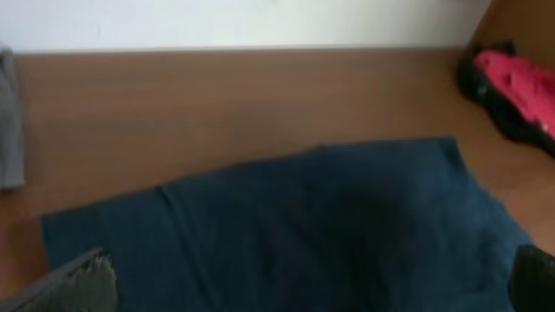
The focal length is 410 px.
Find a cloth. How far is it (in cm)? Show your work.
Pixel: (335, 248)
Edges: (45, 244), (519, 244)
Size in the image = 519 - 45 = 474 px
Actual size ~ 48.7 cm
Depth = focal length * actual size / size in the image = 410 * 48.7 / 474 = 42.1 cm
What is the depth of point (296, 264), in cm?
35.7
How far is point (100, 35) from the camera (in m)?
0.570
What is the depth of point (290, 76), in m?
0.681
